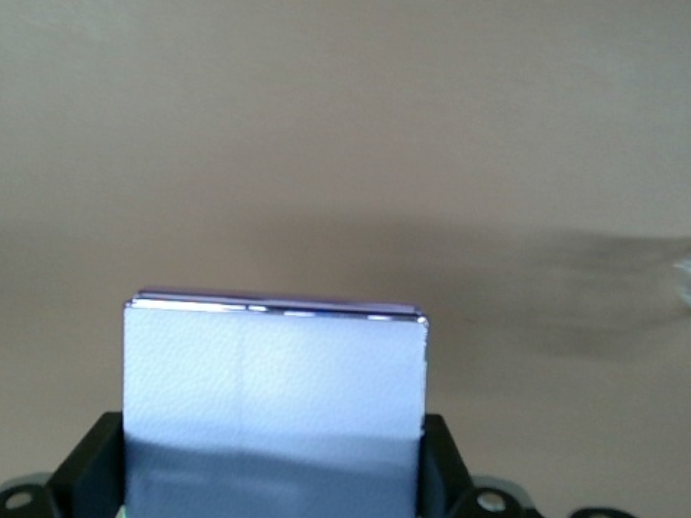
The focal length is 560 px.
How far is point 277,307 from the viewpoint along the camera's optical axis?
0.441ft

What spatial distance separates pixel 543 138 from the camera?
415 mm

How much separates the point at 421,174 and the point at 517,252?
9.8 cm

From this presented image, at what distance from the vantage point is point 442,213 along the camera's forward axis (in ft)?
1.379

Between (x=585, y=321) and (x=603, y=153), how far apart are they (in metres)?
0.134

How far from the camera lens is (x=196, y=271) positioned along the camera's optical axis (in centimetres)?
40.9

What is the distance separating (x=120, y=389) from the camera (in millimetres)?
426

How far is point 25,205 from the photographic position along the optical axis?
0.381 metres

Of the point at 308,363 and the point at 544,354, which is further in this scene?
the point at 544,354

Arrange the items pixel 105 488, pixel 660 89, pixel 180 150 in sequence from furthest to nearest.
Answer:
1. pixel 660 89
2. pixel 180 150
3. pixel 105 488

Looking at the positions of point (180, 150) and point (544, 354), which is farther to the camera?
point (544, 354)

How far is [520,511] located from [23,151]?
38.9 centimetres

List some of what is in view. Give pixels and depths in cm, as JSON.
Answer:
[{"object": "phone", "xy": [275, 373], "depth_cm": 13.4}]

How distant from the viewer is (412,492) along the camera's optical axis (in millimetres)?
138

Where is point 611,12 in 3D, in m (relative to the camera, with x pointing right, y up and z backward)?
(0.190, 0.177, -0.398)

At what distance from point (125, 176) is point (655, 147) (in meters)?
0.393

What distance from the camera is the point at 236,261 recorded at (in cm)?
41.1

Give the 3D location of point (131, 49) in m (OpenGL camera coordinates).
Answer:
(-0.146, 0.143, -0.365)
